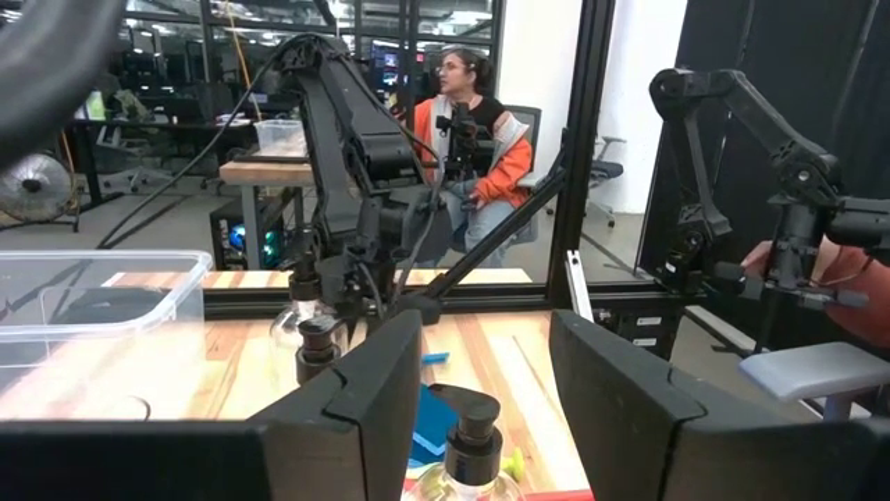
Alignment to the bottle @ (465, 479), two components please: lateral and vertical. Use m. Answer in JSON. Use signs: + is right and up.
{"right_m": -0.002, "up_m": -0.135}
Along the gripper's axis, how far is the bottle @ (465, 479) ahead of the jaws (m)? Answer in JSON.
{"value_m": 0.084}
